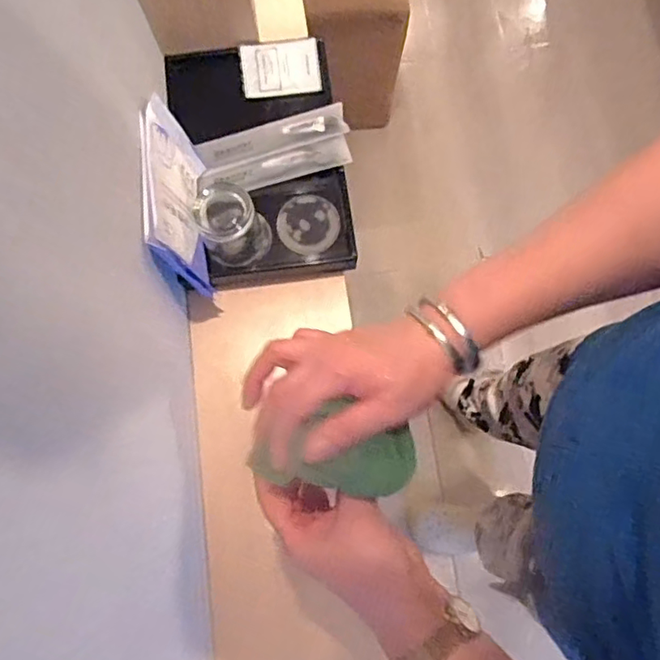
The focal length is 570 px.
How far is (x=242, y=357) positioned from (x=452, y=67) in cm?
109.4

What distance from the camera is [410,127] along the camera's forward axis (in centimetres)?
145.5

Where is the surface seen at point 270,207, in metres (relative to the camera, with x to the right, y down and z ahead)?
(-0.073, -0.150, 0.690)

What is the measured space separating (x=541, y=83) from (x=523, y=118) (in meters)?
0.092

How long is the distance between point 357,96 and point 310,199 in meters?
0.693

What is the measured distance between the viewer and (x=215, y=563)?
61.4 cm

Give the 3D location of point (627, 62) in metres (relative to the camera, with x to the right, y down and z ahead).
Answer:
(0.698, -0.629, 1.339)

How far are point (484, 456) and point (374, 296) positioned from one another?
1.380 ft

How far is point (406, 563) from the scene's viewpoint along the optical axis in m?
0.348

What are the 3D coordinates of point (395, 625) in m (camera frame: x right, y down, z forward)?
(0.039, 0.177, 0.342)

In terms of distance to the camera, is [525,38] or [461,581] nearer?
[461,581]

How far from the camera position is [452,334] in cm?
36.0

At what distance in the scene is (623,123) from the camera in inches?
54.84

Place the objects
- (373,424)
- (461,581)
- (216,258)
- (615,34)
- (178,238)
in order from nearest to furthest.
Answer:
(373,424) < (178,238) < (216,258) < (461,581) < (615,34)

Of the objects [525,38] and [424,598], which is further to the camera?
[525,38]

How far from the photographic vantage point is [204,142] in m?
0.711

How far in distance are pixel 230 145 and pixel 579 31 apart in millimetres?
1102

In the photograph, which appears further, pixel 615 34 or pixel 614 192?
pixel 615 34

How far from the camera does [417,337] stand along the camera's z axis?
1.168 feet

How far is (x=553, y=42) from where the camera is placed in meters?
1.406

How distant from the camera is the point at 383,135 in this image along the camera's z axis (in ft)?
4.783

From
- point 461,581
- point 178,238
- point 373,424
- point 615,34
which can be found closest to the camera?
point 373,424

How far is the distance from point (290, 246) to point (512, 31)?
1.122 metres
